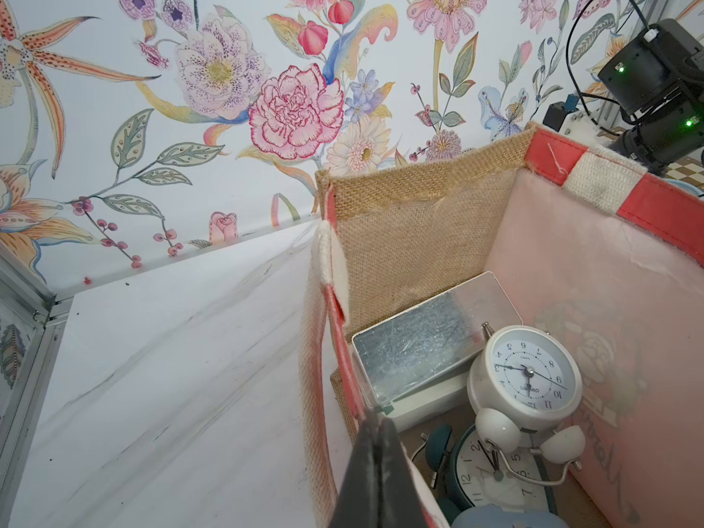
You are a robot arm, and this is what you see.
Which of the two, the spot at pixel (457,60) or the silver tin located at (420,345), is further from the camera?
the spot at pixel (457,60)

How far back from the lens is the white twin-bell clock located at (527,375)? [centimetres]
It's about 22.4 centimetres away.

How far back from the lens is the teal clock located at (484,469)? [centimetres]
The depth is 22.9 centimetres.

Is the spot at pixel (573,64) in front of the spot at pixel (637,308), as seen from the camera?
No.

